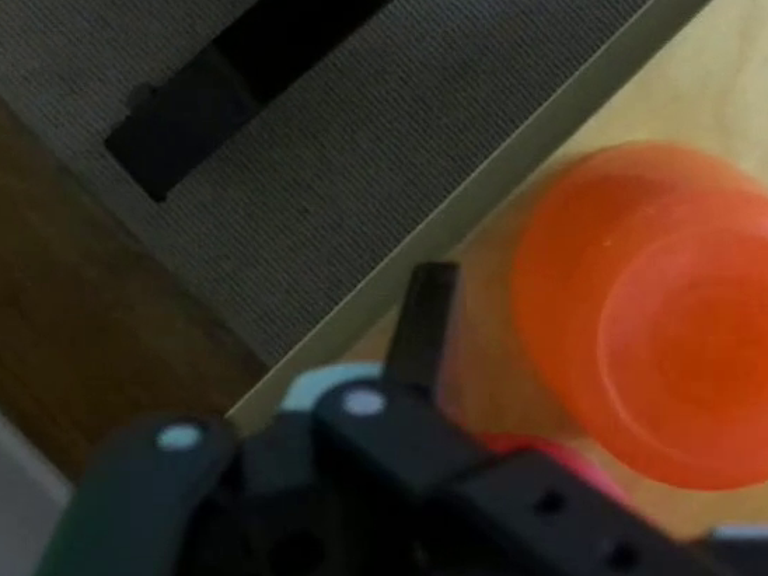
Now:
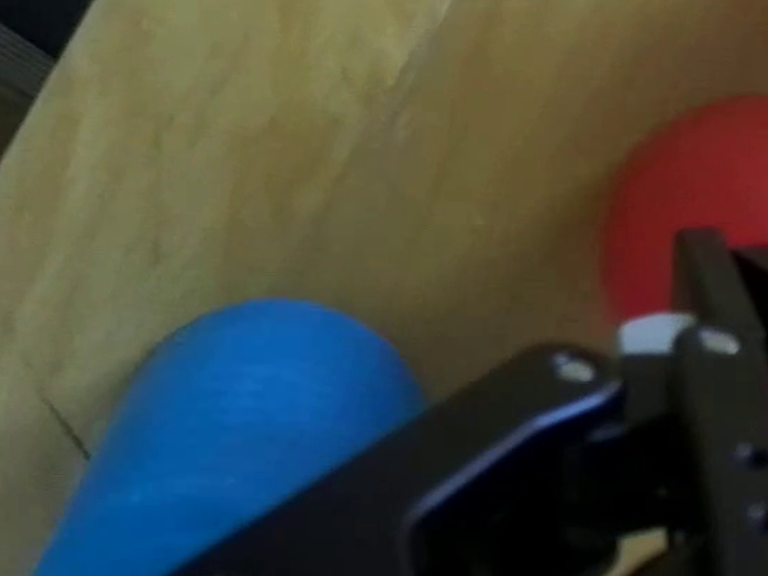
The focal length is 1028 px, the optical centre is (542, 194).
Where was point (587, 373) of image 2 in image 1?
on the gripper
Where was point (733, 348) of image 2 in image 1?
on the gripper
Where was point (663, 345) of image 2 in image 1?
on the gripper
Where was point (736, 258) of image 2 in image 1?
on the gripper
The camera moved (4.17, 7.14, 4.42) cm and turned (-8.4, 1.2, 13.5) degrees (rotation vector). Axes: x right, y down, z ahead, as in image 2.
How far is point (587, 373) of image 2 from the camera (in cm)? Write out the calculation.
Same point in image 1: it moves with the camera, so can't triangulate
Depth by eye ≈ 11.8 cm
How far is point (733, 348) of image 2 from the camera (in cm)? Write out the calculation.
Same point in image 1: it moves with the camera, so can't triangulate
Depth by eye ≈ 12.4 cm
